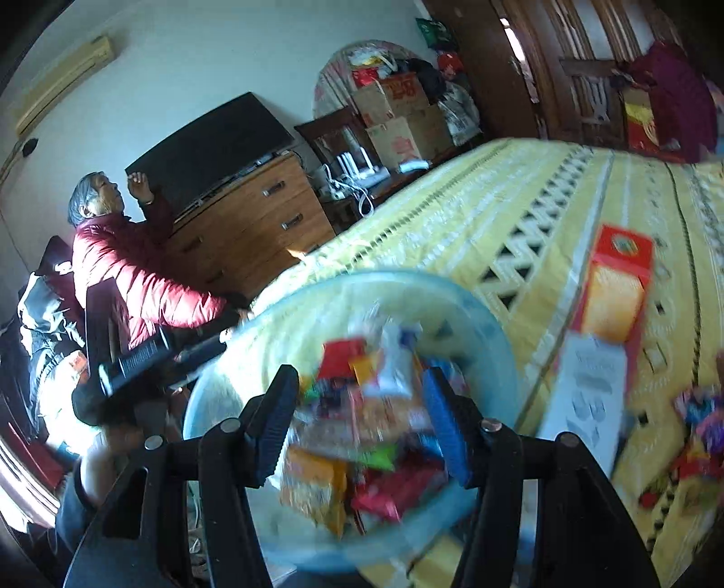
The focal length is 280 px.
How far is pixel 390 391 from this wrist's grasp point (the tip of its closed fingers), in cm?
9.0

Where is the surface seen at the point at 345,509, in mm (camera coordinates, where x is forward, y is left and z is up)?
(196, 13, -186)

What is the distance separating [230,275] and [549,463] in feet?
4.032

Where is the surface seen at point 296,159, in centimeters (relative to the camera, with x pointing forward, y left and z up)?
(110.9, 29.1, 63.7)

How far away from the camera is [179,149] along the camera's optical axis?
1.027 meters

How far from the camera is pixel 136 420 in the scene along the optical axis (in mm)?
143

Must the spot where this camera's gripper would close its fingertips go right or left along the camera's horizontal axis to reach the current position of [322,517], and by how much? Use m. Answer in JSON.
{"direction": "left", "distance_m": 0.036}

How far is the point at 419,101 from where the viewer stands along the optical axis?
1.377m

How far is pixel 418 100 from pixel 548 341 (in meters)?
1.691

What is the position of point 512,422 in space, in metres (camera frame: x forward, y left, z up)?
(0.155, -0.102, -0.082)

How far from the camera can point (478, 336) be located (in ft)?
0.749

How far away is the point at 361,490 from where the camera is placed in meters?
0.195

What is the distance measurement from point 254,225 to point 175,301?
0.651 m

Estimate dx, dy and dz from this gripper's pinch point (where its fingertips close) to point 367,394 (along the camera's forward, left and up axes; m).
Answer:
(0.104, -0.005, -0.045)

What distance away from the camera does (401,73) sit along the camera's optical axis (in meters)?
1.276

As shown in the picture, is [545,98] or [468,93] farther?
[468,93]

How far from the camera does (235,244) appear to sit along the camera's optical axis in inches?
42.67

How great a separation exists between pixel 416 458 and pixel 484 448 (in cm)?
15.7

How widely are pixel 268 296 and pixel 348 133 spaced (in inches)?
54.09

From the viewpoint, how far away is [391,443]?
0.207m

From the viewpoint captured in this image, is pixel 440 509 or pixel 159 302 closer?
pixel 440 509

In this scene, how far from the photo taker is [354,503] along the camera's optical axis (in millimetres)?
190

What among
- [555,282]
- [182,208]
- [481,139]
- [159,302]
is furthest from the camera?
[481,139]

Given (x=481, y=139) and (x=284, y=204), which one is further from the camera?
(x=481, y=139)

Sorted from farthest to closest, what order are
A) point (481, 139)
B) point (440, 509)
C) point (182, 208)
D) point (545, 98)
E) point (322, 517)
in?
point (481, 139) > point (545, 98) > point (182, 208) > point (322, 517) > point (440, 509)

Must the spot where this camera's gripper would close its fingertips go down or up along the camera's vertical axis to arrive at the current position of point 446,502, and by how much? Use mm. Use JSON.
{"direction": "down", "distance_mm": 85}

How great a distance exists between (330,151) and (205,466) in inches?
68.04
